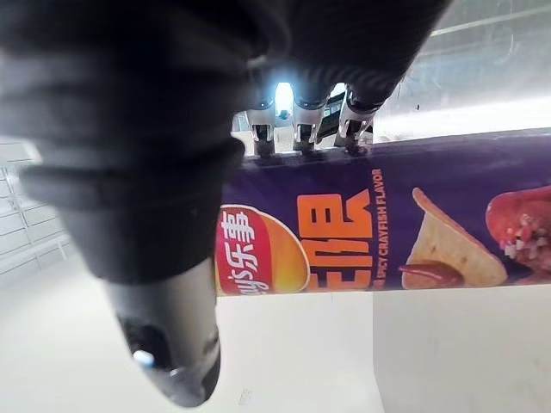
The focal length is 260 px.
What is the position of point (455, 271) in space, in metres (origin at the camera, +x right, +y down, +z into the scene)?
(0.073, 0.022, 0.103)

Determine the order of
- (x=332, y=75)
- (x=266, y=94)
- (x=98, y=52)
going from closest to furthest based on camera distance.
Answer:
(x=98, y=52), (x=332, y=75), (x=266, y=94)

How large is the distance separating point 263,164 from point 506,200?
0.299 feet

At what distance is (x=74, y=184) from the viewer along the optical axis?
0.045m

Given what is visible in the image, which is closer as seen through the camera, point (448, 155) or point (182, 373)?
point (182, 373)

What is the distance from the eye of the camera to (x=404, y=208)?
0.325 ft

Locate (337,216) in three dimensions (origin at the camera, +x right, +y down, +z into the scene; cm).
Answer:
(2.7, 0.0, 10.1)

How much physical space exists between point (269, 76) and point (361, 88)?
0.094ft

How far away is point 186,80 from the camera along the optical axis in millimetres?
44

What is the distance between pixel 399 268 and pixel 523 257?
0.144 feet

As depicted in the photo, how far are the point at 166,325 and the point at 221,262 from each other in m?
0.048

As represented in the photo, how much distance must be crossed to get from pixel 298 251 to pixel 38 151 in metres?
0.083

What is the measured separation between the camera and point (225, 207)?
10.5cm

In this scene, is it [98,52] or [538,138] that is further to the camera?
[538,138]

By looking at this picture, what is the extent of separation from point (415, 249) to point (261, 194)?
0.064 meters

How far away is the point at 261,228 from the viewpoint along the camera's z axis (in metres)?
0.105

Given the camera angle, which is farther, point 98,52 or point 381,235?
point 381,235

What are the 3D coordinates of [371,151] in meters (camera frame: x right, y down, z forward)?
(0.040, -0.026, 0.103)

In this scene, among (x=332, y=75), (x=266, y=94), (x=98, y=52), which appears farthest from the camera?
(x=266, y=94)

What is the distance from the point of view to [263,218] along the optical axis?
104 millimetres

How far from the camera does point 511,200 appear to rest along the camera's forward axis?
94mm

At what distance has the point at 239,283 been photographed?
0.111 metres

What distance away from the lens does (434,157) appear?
9.9 centimetres
